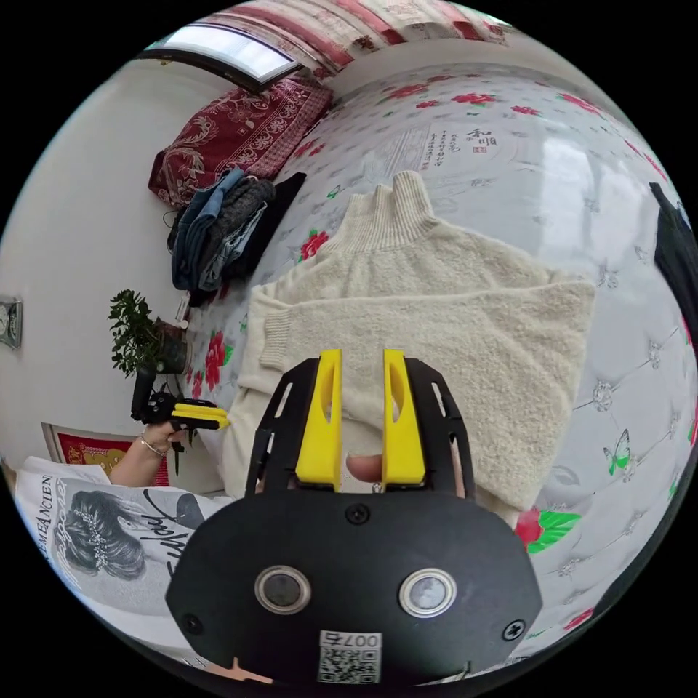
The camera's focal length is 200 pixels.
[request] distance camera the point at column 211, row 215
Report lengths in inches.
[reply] Estimated at 12.5 inches.
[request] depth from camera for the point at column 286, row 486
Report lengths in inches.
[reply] 2.2 inches from the camera.
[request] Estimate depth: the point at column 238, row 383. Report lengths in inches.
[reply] About 15.3 inches from the camera.
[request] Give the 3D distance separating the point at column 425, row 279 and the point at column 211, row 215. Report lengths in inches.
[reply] Somewhere around 17.6 inches.
